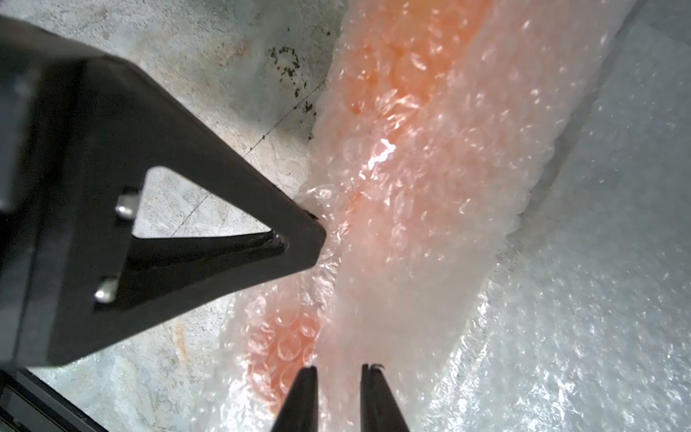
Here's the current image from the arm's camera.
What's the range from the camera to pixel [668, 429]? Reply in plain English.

In this image, the depth of pixel [668, 429] is roughly 17.0 cm.

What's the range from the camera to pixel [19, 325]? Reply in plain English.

In this image, the depth of pixel [19, 325] is roughly 5.7 cm.

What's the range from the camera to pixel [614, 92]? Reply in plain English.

In this image, the depth of pixel [614, 92] is roughly 15.6 cm.

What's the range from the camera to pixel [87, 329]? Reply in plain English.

In this image, the depth of pixel [87, 329] is roughly 6.6 cm.

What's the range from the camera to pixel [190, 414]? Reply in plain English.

In this image, the depth of pixel [190, 414] is roughly 21.6 cm.

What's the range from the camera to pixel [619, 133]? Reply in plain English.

In this image, the depth of pixel [619, 133] is roughly 15.8 cm.

